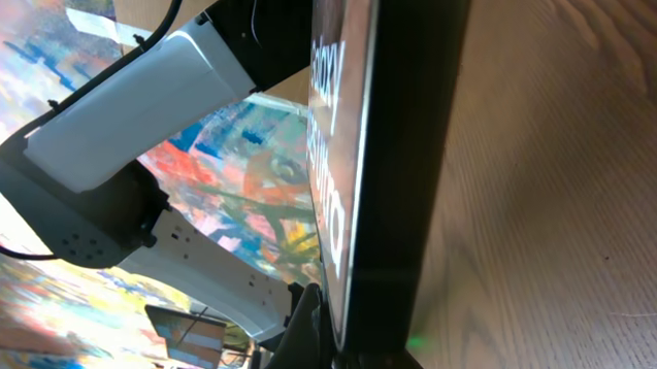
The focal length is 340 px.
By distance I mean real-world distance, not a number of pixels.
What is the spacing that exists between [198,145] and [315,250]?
62.0cm

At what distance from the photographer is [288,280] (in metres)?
1.531

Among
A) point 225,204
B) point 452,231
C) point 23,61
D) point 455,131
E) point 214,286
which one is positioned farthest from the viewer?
point 225,204

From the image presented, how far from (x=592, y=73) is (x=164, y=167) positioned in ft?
3.524

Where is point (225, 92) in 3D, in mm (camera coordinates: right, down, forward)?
(-71, -63, 228)

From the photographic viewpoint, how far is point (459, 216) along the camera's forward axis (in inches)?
14.74

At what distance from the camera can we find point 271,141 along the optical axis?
954mm

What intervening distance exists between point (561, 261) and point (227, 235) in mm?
1206

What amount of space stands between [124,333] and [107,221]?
8.138 ft

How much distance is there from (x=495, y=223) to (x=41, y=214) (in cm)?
38.3

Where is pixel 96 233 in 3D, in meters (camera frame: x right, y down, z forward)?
(-0.192, 0.040, 0.273)

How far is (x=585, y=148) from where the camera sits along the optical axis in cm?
24.6

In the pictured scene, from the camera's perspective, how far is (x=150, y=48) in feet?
0.728

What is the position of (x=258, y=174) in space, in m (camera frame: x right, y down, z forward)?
(-0.221, -0.031, 1.056)

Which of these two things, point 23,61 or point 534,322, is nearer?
point 534,322

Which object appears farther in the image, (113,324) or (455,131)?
(113,324)

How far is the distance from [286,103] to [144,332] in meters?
2.100

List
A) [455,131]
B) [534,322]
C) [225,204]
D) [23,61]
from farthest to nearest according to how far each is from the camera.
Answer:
[225,204] → [23,61] → [455,131] → [534,322]

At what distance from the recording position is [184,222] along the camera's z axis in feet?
1.156

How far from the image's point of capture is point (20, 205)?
9.58 inches

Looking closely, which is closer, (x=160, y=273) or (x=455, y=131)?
(x=160, y=273)

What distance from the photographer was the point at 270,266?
1446 millimetres

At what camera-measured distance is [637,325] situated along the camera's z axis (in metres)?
0.191
